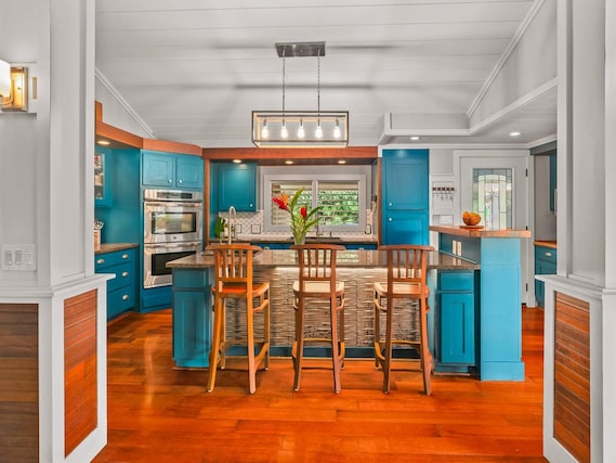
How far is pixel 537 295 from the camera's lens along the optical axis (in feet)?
16.6

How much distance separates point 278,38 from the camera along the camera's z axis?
360 cm

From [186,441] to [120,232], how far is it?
3.51 metres

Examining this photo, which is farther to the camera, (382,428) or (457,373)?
(457,373)

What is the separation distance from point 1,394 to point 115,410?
2.80 feet

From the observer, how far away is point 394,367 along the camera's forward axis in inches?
125

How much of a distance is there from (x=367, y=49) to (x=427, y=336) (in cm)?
269

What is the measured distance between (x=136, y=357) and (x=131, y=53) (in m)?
2.92

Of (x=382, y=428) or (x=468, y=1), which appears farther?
(x=468, y=1)

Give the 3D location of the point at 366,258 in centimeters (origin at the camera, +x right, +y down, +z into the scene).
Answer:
(51, 23, 334)

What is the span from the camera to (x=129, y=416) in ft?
7.99

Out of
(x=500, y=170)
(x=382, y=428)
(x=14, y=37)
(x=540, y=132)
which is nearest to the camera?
(x=14, y=37)

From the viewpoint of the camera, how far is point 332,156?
18.3 feet

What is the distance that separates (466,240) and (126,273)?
151 inches

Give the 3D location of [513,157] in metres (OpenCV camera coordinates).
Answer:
(2.76, -0.99, 5.14)

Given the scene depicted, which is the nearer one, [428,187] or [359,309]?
[359,309]

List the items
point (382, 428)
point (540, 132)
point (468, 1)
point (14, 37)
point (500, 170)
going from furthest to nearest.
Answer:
point (500, 170)
point (540, 132)
point (468, 1)
point (382, 428)
point (14, 37)

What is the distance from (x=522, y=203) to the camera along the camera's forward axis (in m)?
5.15

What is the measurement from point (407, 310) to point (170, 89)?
12.1 feet

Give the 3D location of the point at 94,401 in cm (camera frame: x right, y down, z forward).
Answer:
(-111, 89, 207)

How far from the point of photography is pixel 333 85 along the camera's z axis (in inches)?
178

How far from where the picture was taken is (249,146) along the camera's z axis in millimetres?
5769

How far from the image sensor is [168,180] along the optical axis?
17.1ft
